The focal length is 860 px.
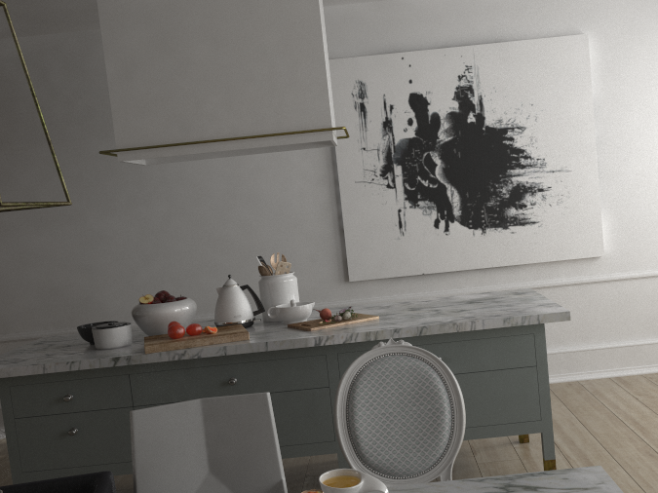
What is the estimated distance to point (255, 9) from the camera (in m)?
3.62

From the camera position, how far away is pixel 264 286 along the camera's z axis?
3.87m

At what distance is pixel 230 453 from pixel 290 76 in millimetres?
1827

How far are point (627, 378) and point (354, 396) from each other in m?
3.25

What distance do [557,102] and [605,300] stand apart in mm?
1230

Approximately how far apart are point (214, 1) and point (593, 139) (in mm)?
2529

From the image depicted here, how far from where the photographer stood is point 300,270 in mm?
5261

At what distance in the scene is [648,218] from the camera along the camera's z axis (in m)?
5.13

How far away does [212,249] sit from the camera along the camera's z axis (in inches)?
208

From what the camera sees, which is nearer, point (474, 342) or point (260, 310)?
point (474, 342)

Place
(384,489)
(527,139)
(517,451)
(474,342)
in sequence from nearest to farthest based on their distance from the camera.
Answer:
1. (384,489)
2. (474,342)
3. (517,451)
4. (527,139)

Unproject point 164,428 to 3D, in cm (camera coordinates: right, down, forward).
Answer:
(-43, 48, 228)

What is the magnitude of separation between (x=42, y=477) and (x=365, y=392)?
5.80ft

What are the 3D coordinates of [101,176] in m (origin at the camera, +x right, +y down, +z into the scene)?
(-1.35, -0.41, 5.29)

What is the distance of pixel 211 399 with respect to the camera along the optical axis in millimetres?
2316

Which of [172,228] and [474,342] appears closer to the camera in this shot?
[474,342]

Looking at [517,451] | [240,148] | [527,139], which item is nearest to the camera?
[240,148]

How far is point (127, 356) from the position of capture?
335 centimetres

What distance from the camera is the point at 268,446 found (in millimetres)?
2288

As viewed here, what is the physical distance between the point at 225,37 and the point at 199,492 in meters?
2.02

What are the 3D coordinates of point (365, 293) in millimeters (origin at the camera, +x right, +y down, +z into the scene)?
(220, 288, 5249)

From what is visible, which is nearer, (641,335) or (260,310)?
(260,310)

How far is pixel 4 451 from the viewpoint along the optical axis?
16.5 feet
